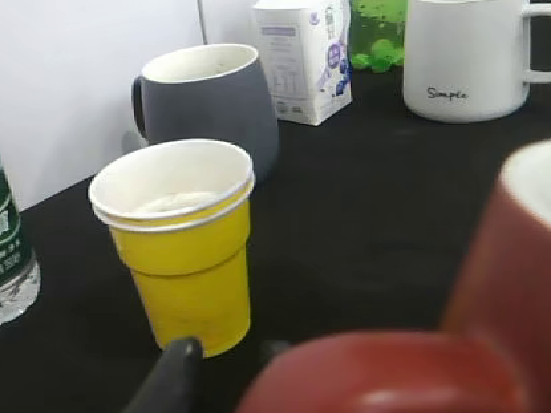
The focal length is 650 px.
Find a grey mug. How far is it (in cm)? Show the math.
Location: (203, 90)
Edge pixels: (143, 75), (274, 120)
Size in pixels = √((274 - 143)² + (120 - 75)²) = 139 px
Real size ≈ 9.5 cm
Distance from the camera = focal length · real size / size in pixels = 650 · 9.5 / 139 = 44.4 cm
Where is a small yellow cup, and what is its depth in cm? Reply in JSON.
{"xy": [197, 294], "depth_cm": 28.5}
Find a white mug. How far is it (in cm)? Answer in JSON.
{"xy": [469, 73], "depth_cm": 46.7}
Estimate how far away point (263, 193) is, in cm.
43.7
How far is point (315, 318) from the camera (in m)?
0.31
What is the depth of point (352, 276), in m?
0.34
